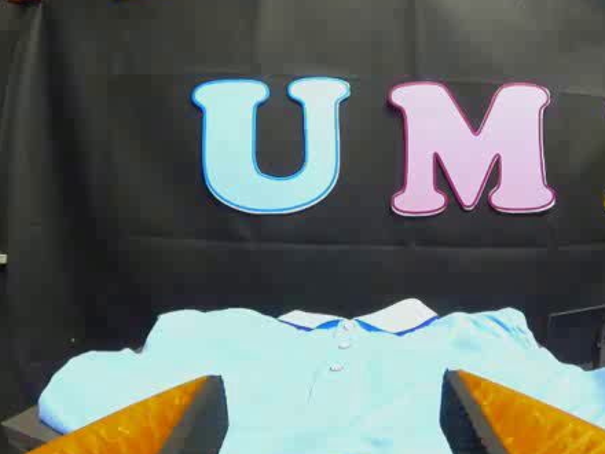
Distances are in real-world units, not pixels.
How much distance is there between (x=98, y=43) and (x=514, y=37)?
0.927 m

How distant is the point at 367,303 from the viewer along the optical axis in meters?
0.891

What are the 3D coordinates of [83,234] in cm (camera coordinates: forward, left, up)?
(90.1, 48.9, -3.1)

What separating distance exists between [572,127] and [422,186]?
14.43 inches

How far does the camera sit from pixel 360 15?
813mm

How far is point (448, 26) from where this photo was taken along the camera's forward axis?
79.8 centimetres

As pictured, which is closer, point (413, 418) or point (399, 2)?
point (413, 418)

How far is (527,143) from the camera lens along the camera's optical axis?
2.666 ft

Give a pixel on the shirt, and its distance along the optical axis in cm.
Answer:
(341, 395), 22.4 cm

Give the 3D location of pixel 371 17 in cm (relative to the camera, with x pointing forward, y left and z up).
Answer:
(81.1, -13.8, 49.5)

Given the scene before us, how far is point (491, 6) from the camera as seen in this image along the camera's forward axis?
2.555 ft

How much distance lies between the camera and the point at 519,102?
2.636 ft

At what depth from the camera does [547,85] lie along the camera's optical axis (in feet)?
2.580

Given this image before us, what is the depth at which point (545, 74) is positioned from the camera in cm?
78.4

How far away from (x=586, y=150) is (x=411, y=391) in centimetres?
83.4

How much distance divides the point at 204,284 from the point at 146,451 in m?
0.839

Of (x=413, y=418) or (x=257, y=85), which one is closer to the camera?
(x=413, y=418)
